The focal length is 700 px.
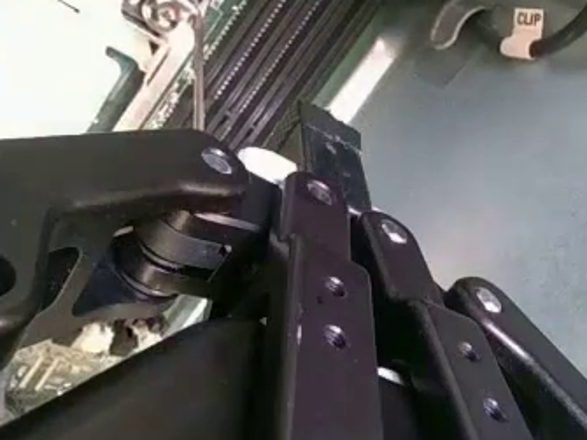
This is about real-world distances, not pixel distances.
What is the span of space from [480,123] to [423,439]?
12.1 cm

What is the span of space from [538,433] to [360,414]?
0.043 metres

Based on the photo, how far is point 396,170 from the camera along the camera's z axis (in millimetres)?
203

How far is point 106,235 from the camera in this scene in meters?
0.095

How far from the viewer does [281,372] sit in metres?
0.075

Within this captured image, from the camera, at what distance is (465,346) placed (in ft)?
0.314

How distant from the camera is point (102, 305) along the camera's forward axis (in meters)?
0.101

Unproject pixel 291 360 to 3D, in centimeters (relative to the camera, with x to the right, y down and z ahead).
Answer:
(0.0, 1.5, 7.7)

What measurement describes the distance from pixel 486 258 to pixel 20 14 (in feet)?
0.416

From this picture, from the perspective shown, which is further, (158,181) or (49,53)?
(49,53)

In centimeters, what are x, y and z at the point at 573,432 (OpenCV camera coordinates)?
(4.0, 3.0, 10.1)

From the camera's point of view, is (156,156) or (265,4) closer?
(156,156)

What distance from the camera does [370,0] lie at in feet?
0.666

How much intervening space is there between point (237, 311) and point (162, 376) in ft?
0.115

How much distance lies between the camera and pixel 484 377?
0.299 feet

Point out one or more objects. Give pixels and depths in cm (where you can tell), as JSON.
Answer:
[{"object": "thin wire lever", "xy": [197, 79]}, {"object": "chip", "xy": [16, 72], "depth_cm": 16.3}]

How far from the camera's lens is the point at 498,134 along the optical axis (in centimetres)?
18.4

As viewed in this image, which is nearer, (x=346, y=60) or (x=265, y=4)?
(x=265, y=4)
